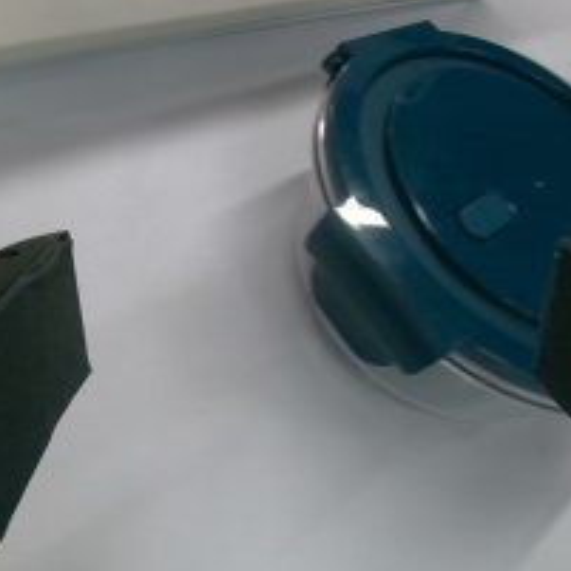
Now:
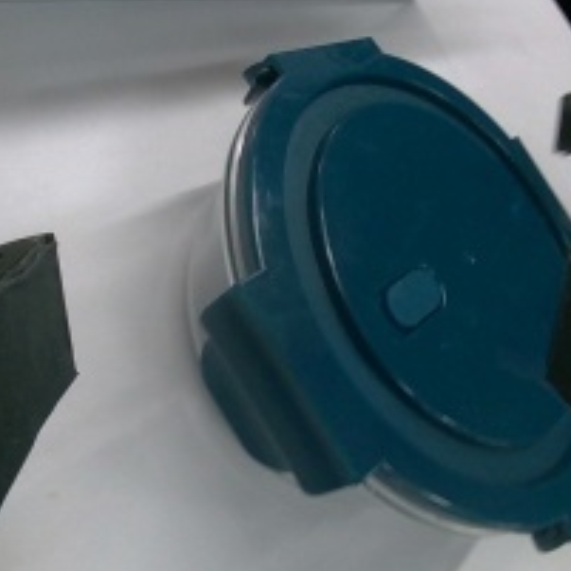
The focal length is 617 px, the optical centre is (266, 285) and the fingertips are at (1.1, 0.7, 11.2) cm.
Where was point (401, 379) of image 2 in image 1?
[479, 278]
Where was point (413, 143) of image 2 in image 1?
[474, 92]
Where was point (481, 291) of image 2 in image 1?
[550, 207]
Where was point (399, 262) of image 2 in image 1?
[470, 189]
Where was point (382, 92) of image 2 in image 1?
[443, 61]
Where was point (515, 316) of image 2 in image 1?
out of view
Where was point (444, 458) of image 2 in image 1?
[526, 340]
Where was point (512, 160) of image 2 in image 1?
out of view
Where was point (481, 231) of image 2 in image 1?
[546, 156]
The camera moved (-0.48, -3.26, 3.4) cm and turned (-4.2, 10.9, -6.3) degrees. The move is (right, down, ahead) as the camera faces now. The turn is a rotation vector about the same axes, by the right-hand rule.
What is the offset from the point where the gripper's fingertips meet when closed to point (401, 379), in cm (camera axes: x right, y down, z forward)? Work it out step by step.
In image 1: (479, 278)
Lens distortion: small
Without the rotation = (479, 278) rotated by (4.2, -10.9, 6.3) degrees = (357, 250)
Disparity in y = 250 - 379 = -129 px
Pixels from centre = 250 - 285 = -35 px
Depth = (focal length × move down - pixels from centre × move ahead) / disparity = (617 × (-3.26) - (-35) × 3.4) / (-129) = (-2011.42 - (-119)) / (-129) = -1892.42 / (-129) = 14.7 cm
Right of the camera = (x - centre x) × depth / focal length = (401 - 266) × 14.7 / 617 = 3.2 cm
Down from the camera = (y - centre y) × depth / focal length = (379 - 285) × 14.7 / 617 = 2.2 cm
From the fingertips = (right, down, depth) - fingertips = (3.2, 2.2, 14.7) - (1.1, 0.7, 11.2) = (2.1, 1.5, 3.5) cm
Would the fingertips close on that exact spot? no
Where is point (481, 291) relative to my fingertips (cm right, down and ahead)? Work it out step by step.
In image 1: (550, 207)
Lens distortion: small
Without the rotation = (550, 207) rotated by (4.2, -10.9, 6.3) degrees = (429, 191)
Disparity in y = 191 - 291 = -100 px
Pixels from centre = 191 - 285 = -94 px
Depth = (focal length × move down - pixels from centre × move ahead) / disparity = (617 × (-3.26) - (-94) × 3.4) / (-100) = (-2011.42 - (-319.6)) / (-100) = -1691.82 / (-100) = 16.9 cm
Right of the camera = (x - centre x) × depth / focal length = (481 - 266) × 16.9 / 617 = 5.9 cm
Down from the camera = (y - centre y) × depth / focal length = (291 - 285) × 16.9 / 617 = 0.2 cm
From the fingertips = (right, down, depth) - fingertips = (5.9, 0.2, 16.9) - (1.1, 0.7, 11.2) = (4.8, -0.5, 5.7) cm
Would the fingertips close on that exact spot? no
